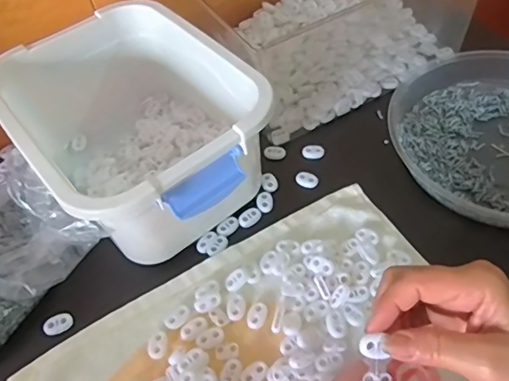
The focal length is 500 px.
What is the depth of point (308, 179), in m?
0.505
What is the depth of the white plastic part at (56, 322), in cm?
41.8
